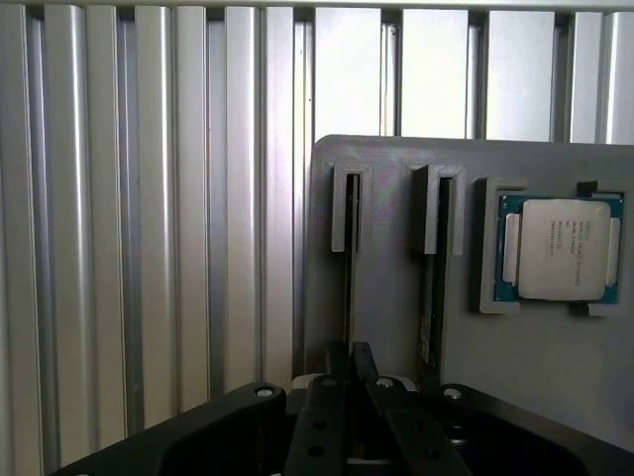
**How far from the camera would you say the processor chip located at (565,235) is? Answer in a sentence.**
The processor chip located at (565,235) appears at a camera distance of 15.8cm.

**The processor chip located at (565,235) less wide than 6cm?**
Yep.

